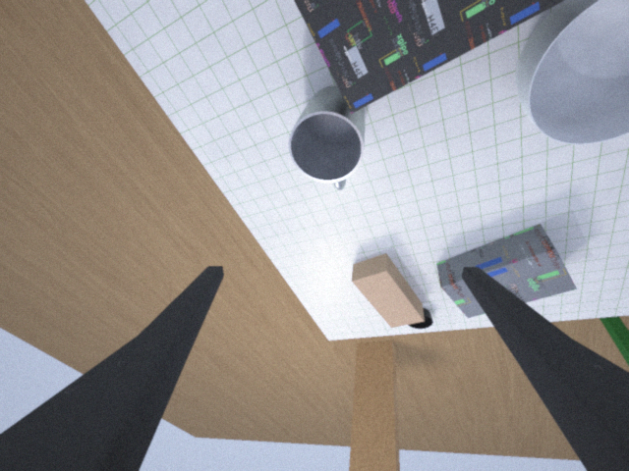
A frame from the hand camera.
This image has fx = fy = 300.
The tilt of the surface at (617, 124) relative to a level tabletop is 87 degrees.
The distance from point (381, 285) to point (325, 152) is 26 centimetres.
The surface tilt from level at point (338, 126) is 0 degrees.
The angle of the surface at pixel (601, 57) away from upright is 90 degrees.
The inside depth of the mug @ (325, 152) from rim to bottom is 9 centimetres.
